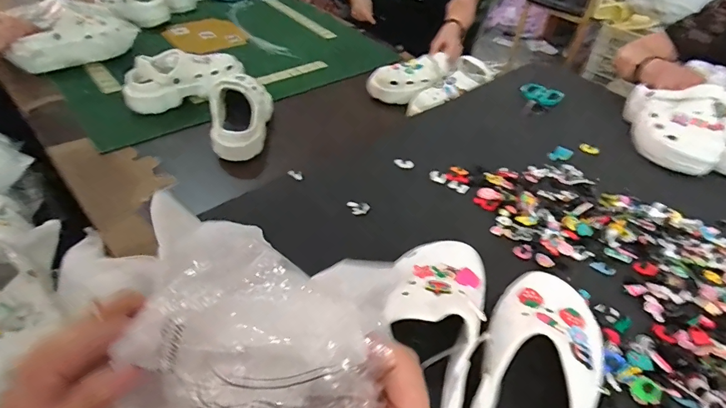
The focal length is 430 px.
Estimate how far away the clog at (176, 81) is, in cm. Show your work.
Edges: (122, 90), (243, 65)
Actual size ≈ 29.0 cm
Apparent size = √((243 - 122)² + (90 - 65)²) = 124 px
Distance from the camera = focal length · actual size / apparent size = 430 · 29.0 / 124 = 100.6 cm
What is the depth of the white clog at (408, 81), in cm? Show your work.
Edges: (367, 91), (450, 67)
Actual size ≈ 22.2 cm
Apparent size = √((450 - 367)² + (91 - 67)²) = 86 px
Distance from the camera = focal length · actual size / apparent size = 430 · 22.2 / 86 = 111.0 cm
